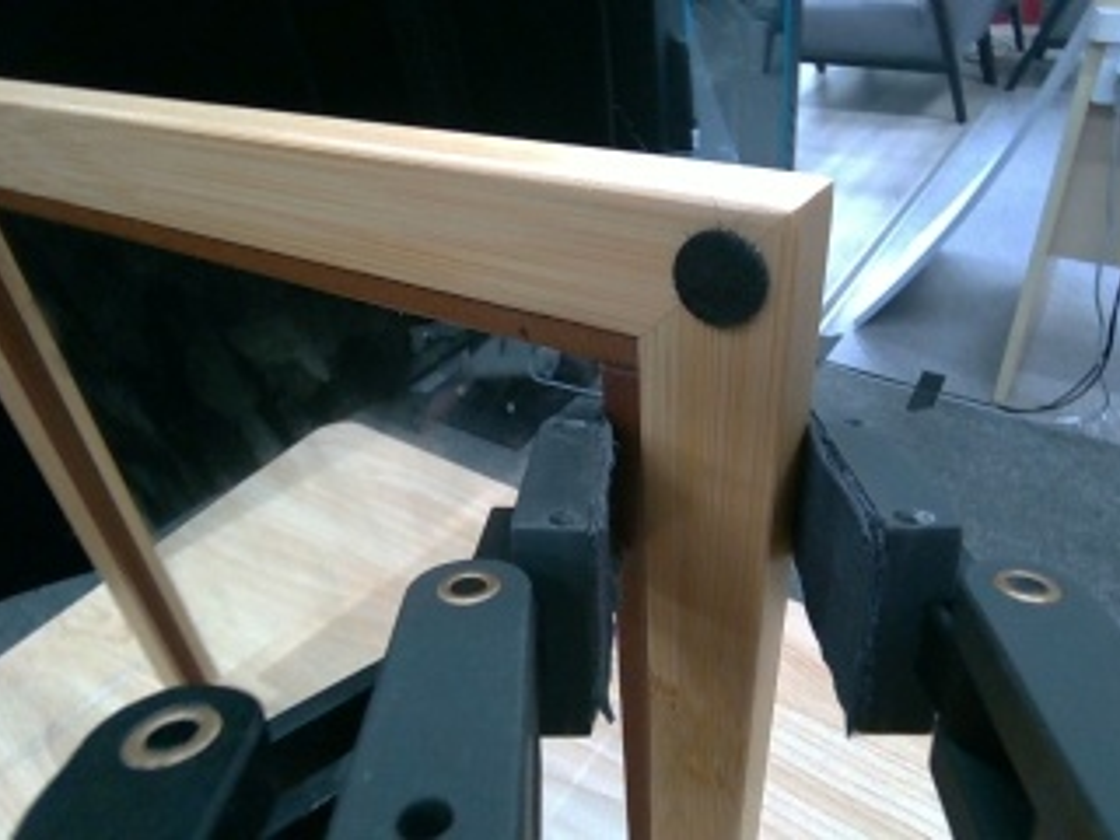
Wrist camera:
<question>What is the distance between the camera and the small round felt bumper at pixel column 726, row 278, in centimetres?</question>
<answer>approximately 7.9 centimetres</answer>
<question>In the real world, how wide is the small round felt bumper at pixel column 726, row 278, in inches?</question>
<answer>approximately 0.4 inches</answer>
